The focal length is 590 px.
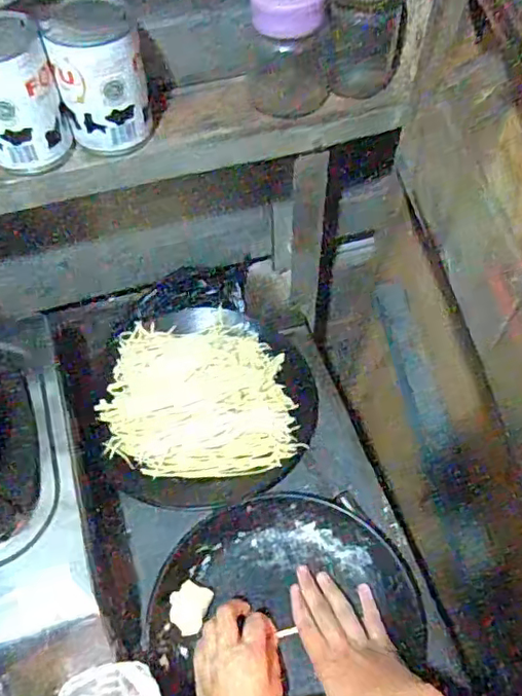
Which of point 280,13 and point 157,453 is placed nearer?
point 280,13

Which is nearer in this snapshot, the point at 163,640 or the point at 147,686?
the point at 147,686

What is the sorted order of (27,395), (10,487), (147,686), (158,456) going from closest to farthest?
(147,686) → (10,487) → (27,395) → (158,456)

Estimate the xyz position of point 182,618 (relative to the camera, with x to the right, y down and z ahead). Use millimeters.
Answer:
(-75, 259, 559)

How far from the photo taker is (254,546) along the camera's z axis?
0.61 m

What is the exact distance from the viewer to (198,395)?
2.324 feet

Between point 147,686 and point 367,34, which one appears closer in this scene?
point 147,686

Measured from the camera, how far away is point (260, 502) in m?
0.63

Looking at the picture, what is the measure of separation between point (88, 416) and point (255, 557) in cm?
25.0

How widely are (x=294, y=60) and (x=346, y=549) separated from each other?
472 millimetres

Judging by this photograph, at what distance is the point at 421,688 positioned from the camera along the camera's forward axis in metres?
0.48

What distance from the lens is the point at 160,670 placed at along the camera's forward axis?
1.757 ft

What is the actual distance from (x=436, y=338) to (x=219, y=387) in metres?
0.26

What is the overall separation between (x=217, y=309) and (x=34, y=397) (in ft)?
0.84

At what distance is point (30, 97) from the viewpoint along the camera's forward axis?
18.79 inches

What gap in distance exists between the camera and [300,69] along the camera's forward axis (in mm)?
553

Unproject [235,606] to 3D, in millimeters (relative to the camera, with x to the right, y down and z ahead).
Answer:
(-24, 248, 560)

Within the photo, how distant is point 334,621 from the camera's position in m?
0.55

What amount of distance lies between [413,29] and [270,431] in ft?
1.40

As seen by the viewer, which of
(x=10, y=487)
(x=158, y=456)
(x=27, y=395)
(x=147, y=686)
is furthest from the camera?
(x=158, y=456)

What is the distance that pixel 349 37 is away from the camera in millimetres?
546

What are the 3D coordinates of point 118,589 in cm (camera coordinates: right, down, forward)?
(-13.9, 23.6, 56.9)

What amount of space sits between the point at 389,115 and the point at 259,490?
15.96 inches
